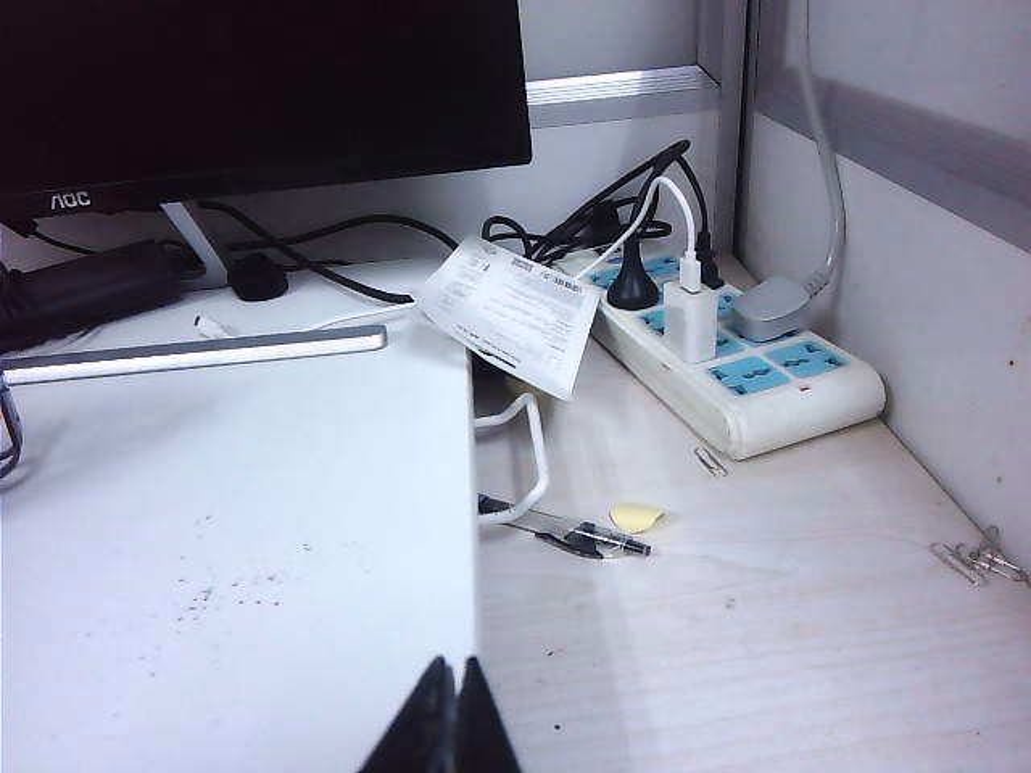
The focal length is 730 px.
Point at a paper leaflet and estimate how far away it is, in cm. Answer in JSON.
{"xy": [511, 316], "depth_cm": 45.3}
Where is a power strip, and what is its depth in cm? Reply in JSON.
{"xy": [741, 364], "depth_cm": 42.6}
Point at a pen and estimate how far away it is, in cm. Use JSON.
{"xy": [580, 538], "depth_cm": 35.3}
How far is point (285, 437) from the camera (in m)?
0.356
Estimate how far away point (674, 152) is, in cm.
54.3
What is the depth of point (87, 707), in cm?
22.7
